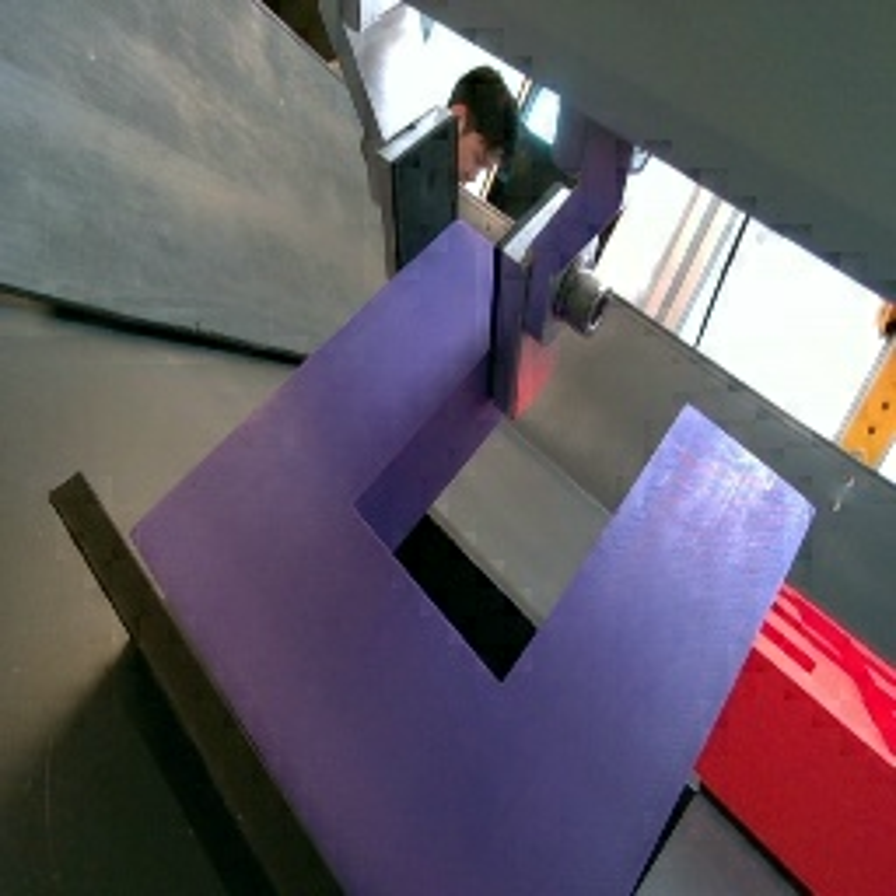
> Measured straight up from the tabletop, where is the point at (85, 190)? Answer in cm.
3.7 centimetres
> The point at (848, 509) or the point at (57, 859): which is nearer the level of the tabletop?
the point at (57, 859)
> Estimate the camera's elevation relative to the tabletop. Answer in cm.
10.2 centimetres
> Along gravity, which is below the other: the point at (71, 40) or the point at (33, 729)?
the point at (33, 729)
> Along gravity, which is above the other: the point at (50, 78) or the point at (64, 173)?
the point at (50, 78)
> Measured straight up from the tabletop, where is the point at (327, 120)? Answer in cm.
11.6 centimetres
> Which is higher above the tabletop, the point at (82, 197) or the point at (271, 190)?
the point at (271, 190)
